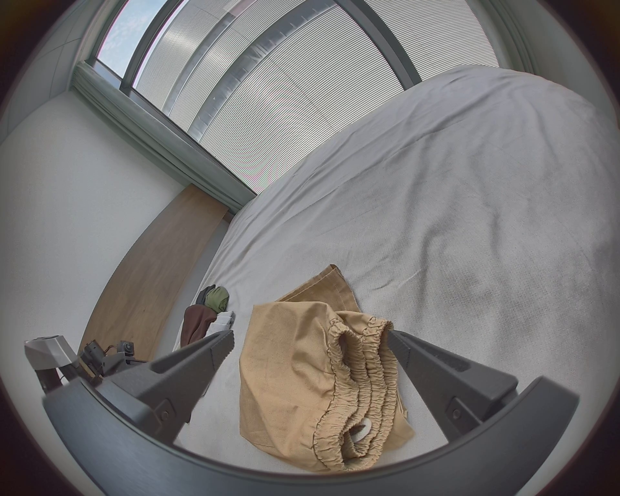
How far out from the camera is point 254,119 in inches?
36.11

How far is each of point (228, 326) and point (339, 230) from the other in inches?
15.02

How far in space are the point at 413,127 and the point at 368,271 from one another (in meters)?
0.443

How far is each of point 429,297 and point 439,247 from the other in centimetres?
6.4

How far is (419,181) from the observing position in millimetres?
251

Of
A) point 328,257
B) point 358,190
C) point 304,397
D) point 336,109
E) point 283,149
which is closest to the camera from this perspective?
point 304,397

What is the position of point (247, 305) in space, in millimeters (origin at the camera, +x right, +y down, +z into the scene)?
(-160, 148, 408)

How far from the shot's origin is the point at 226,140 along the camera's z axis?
3.349ft

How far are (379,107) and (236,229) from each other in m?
1.081

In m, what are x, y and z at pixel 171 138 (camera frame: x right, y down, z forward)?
(-0.985, -0.780, 0.845)

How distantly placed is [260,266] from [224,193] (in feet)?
3.451

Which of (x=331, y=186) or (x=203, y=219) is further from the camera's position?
(x=203, y=219)

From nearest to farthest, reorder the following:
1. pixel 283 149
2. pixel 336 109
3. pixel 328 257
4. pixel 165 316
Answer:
pixel 328 257
pixel 165 316
pixel 336 109
pixel 283 149

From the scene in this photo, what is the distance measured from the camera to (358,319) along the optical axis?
17.5 centimetres

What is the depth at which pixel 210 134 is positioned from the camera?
0.981 metres

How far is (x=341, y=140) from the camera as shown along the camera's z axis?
2.287 ft

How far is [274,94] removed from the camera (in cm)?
80.3

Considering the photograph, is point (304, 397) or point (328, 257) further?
point (328, 257)

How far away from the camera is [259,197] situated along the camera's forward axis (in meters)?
1.115

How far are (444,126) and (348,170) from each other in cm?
28.4

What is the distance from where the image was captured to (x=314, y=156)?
0.823 metres

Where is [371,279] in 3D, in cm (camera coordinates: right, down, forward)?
(8.5, 4.3, 22.0)

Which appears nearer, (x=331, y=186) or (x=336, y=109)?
(x=331, y=186)
